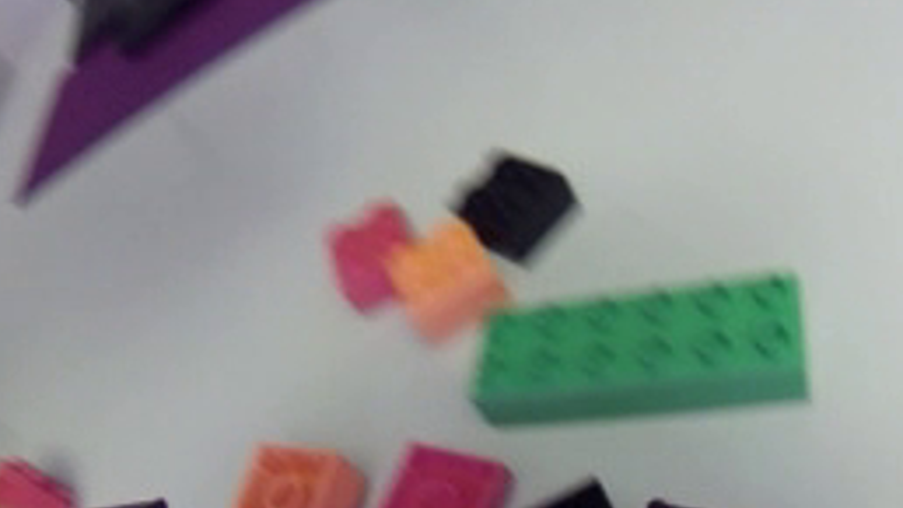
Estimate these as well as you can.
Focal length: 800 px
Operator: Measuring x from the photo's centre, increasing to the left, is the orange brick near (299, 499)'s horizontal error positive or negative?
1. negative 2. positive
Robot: 2
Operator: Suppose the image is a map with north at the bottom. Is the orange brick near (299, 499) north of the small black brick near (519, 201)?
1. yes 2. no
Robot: 1
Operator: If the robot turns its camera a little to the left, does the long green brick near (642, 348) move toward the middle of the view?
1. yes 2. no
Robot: 2
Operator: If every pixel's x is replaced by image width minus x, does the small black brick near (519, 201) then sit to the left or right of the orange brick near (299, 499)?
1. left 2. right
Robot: 1
